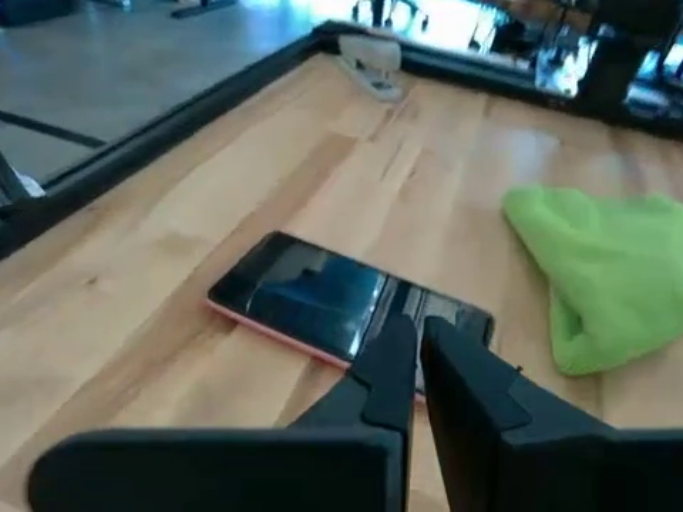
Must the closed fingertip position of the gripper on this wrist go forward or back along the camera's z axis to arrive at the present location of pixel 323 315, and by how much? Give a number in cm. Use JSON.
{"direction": "forward", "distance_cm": 14.5}

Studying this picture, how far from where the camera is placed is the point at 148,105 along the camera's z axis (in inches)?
82.45

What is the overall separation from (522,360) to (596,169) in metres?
0.272

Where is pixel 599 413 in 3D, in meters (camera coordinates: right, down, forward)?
(0.132, 0.081, 0.225)

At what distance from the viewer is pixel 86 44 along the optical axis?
2.554 m

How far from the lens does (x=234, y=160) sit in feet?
1.239

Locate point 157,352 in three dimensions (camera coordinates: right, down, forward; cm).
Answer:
(-9.1, 4.8, 23.7)

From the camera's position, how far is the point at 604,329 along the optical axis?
0.235 meters

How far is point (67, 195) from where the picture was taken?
0.306 metres

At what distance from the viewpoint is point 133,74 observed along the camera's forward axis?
7.633 ft

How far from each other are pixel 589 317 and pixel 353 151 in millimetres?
240

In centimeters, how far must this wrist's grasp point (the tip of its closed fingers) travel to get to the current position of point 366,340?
13.6

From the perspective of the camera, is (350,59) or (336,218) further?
(350,59)

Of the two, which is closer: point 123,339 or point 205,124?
point 123,339

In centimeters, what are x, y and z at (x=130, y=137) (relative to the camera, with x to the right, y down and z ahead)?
(-15.6, -8.8, 35.7)

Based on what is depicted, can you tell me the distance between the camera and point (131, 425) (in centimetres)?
20.8

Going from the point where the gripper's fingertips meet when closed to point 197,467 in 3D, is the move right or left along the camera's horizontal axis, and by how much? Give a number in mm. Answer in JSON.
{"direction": "left", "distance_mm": 30}

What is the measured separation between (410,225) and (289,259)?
9.8 centimetres

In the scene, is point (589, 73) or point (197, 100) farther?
point (589, 73)

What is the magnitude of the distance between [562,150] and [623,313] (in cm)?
26.5

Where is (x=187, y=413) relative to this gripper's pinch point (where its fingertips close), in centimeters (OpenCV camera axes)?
(-8.9, 5.1, 10.6)

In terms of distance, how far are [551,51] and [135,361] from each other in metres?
0.586

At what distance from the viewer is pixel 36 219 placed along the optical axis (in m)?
0.288

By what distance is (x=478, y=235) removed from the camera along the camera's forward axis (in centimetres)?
32.9

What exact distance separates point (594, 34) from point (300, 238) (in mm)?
424

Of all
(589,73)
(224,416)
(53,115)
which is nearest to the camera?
(224,416)

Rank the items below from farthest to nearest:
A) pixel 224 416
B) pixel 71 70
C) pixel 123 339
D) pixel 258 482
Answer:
pixel 71 70 > pixel 123 339 > pixel 224 416 > pixel 258 482
